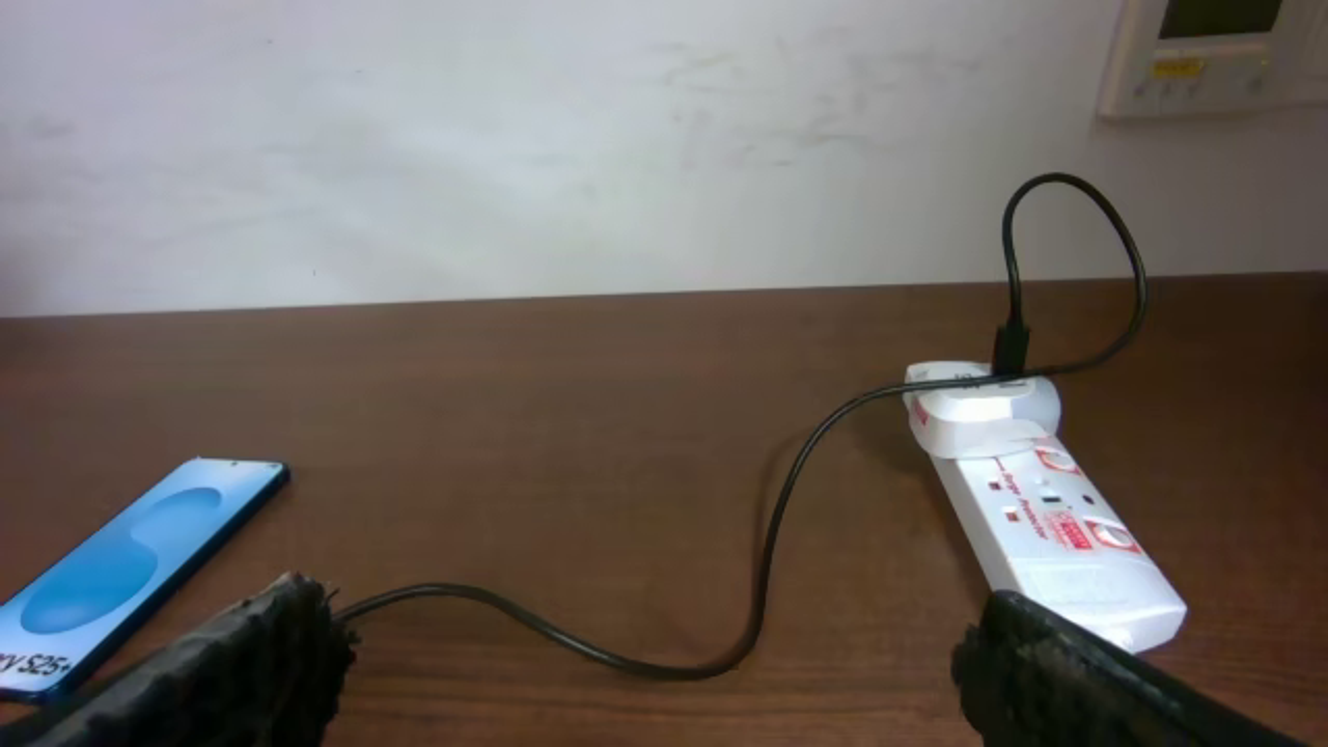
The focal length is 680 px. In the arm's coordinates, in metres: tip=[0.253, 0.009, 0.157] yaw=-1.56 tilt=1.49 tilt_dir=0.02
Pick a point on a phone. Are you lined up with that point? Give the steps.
Phone: at (90, 600)
Going straight down, the gripper lands: below the image
Offset right in the image ≈ -0.281 m
Offset up in the image ≈ 0.154 m
Image right, in the arm's axes = (cos(yaw), sin(yaw)) = (cos(-1.56), sin(-1.56)) = (0.011, -1.000)
Image up, in the arm's axes = (-sin(yaw), cos(yaw)) = (1.000, 0.011)
Move = offset right × image right + offset up × image up = -0.281 × (0.011, -1.000) + 0.154 × (1.000, 0.011) = (0.151, 0.283) m
Target = tip + move = (0.253, 0.009) + (0.151, 0.283) = (0.404, 0.292) m
Distance to move = √(0.151² + 0.283²) = 0.321 m
Lined up (within 0.02 m)? 0.321 ≥ 0.02, so no
